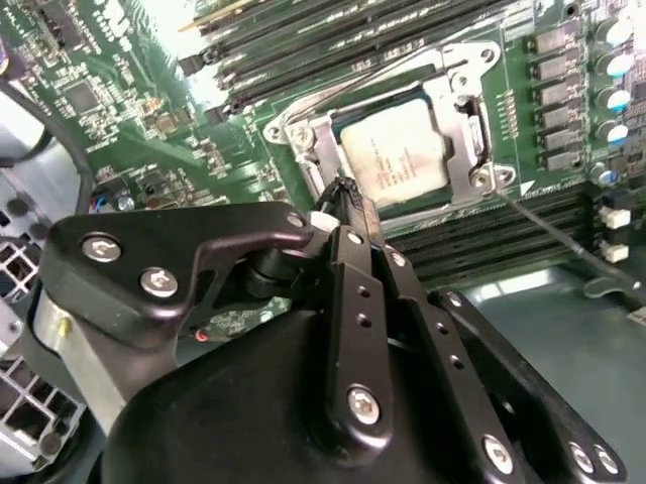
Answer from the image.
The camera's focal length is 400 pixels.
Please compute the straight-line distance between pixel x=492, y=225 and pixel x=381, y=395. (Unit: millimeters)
157 millimeters.
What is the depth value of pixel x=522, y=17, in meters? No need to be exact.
0.15 meters.
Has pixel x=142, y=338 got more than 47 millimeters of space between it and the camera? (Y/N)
Y.
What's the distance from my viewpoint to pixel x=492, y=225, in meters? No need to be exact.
0.20 meters.
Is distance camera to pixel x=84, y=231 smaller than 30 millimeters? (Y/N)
N.
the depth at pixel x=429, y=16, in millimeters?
153 millimeters.
